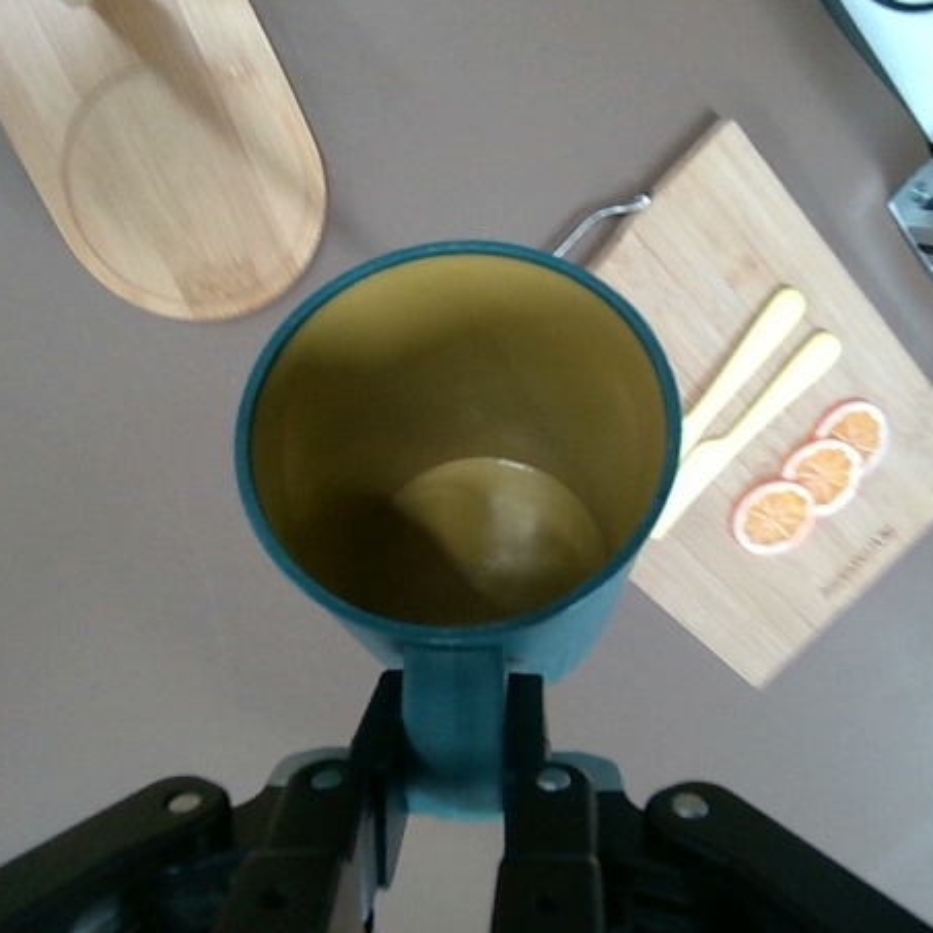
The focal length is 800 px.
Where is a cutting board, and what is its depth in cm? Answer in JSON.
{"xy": [147, 110], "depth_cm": 39.7}
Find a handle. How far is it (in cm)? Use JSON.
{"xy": [783, 309], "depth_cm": 49.7}
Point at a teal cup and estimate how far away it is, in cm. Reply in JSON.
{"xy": [458, 419], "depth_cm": 20.8}
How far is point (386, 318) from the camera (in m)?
0.170
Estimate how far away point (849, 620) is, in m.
0.622
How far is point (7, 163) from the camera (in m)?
0.399
